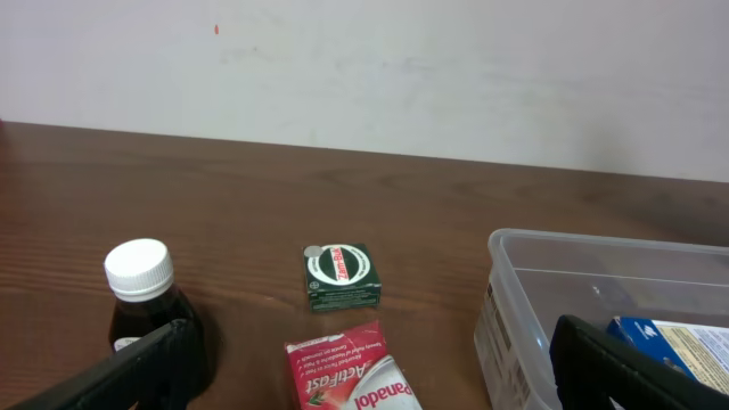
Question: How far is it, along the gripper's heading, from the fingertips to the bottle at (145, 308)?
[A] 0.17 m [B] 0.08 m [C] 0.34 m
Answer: [B] 0.08 m

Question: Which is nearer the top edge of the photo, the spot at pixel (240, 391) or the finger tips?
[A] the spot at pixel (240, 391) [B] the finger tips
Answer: [B] the finger tips

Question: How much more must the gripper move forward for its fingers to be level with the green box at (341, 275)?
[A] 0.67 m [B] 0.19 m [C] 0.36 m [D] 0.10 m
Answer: [B] 0.19 m

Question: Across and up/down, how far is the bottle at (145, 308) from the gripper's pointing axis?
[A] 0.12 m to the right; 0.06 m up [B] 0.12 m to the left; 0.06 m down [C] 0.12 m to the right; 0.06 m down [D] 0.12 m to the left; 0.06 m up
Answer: [B] 0.12 m to the left; 0.06 m down

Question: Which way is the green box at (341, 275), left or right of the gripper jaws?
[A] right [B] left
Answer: [B] left

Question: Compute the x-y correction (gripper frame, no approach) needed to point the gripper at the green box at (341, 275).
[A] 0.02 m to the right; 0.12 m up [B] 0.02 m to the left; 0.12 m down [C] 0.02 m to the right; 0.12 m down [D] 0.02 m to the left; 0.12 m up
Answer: [B] 0.02 m to the left; 0.12 m down

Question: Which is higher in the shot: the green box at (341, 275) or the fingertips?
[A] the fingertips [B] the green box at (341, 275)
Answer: [B] the green box at (341, 275)

